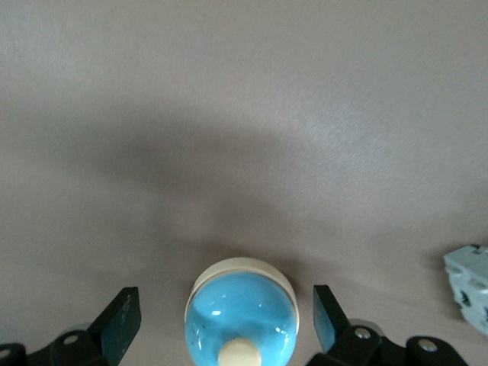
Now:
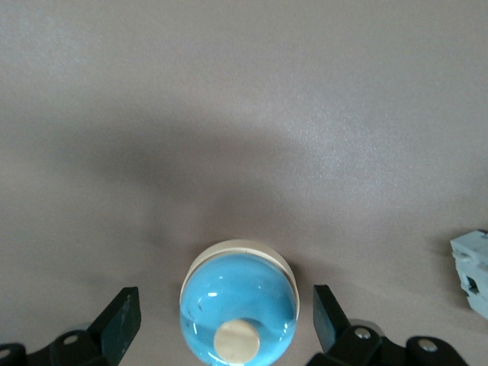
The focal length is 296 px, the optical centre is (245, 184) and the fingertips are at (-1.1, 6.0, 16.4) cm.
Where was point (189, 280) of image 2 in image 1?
[194, 297]
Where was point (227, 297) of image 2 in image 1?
[230, 315]
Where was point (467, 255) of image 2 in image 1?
[460, 271]
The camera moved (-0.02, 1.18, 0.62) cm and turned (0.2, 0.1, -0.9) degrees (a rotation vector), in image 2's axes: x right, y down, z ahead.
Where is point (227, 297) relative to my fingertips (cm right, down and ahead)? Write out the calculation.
In image 1: (230, 315)
Lens distortion: small
Corrected for the turn = (230, 315) rotated by (-0.2, -0.1, 0.9) degrees = (227, 316)
Disparity in y = 316 - 297 = 19 px
Pixels from centre = 316 - 184 = 132 px
Depth = (focal length * move down - pixels from centre * move ahead) / disparity = (296 * 1.18 - 132 * 0.62) / 19 = (349.28 - 81.84) / 19 = 267.44 / 19 = 14.1 cm
Right of the camera = (x - centre x) * depth / focal length = (227 - 245) * 14.1 / 296 = -0.9 cm
Down from the camera = (y - centre y) * depth / focal length = (297 - 184) * 14.1 / 296 = 5.4 cm
From the fingertips = (right, down, depth) - fingertips = (-0.9, 5.4, 14.1) - (-1.1, 6.0, 16.4) = (0.2, -0.6, -2.3) cm
Would closing now pinch that exact spot? yes
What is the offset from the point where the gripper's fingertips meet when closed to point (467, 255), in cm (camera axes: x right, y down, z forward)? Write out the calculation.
In image 1: (460, 271)
Lens distortion: small
Corrected for the turn = (460, 271) rotated by (-0.2, -0.1, 0.9) degrees = (458, 275)
Disparity in y = 275 - 255 = 20 px
Pixels from centre = 275 - 184 = 91 px
Depth = (focal length * move down - pixels from centre * move ahead) / disparity = (296 * 1.18 - 91 * 0.62) / 20 = (349.28 - 56.42) / 20 = 292.86 / 20 = 14.6 cm
Right of the camera ~ 11.1 cm
Down from the camera ~ 3.6 cm
From the fingertips = (right, down, depth) - fingertips = (11.1, 3.6, 14.6) - (-1.1, 6.0, 16.4) = (12.2, -2.4, -1.8) cm
Would closing now pinch that exact spot? no
